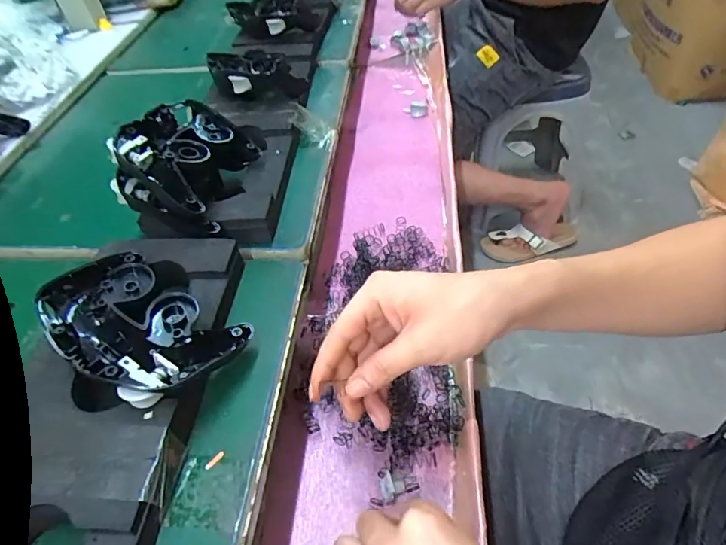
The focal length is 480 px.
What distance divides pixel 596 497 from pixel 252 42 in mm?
710

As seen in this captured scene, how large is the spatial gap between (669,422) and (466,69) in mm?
930

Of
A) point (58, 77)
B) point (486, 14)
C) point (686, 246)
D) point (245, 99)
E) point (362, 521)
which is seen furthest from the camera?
point (486, 14)

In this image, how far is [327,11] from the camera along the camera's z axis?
2.655 ft

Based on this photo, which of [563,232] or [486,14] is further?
[563,232]

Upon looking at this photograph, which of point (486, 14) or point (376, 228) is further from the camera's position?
point (486, 14)

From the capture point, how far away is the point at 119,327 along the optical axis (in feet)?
1.166

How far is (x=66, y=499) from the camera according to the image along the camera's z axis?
0.917 feet

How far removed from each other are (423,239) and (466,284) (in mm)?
275

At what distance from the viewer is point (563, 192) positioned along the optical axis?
131.6 cm

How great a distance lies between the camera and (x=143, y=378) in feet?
1.026

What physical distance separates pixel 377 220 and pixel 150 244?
0.282 meters

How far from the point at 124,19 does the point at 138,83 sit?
0.318 metres

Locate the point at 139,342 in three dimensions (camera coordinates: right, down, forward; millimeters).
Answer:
(-158, 50, 336)

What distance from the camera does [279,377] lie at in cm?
36.9

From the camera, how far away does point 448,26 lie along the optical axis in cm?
116.9

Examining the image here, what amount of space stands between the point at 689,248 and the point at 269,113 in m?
0.459

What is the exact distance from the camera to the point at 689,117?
1.783m

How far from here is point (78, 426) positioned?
12.34 inches

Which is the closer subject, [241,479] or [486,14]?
[241,479]

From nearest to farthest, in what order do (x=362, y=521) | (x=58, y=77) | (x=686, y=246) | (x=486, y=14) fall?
1. (x=362, y=521)
2. (x=686, y=246)
3. (x=58, y=77)
4. (x=486, y=14)

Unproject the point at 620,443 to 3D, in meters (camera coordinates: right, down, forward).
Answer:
(0.241, 0.159, 0.445)

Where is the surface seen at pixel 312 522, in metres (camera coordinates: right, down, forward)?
(-0.041, 0.201, 0.382)
